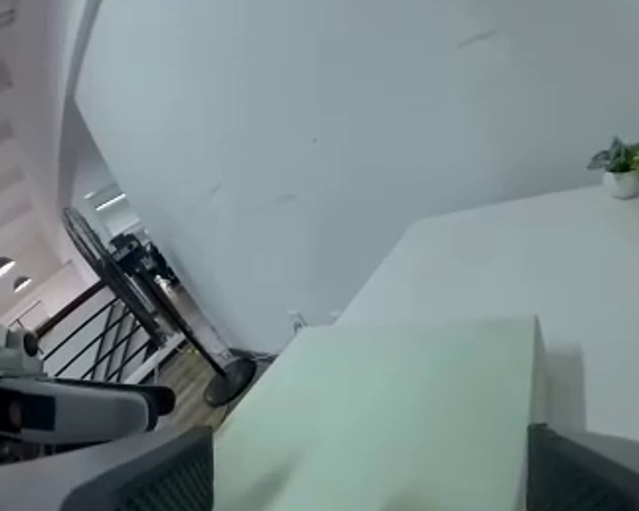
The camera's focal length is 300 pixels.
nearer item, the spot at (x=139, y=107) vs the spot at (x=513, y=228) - The spot at (x=513, y=228).
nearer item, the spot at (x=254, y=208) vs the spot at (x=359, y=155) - The spot at (x=359, y=155).
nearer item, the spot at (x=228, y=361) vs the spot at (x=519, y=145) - The spot at (x=519, y=145).
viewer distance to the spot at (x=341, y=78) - 68.8 cm.
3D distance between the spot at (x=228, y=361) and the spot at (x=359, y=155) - 188.2 cm.
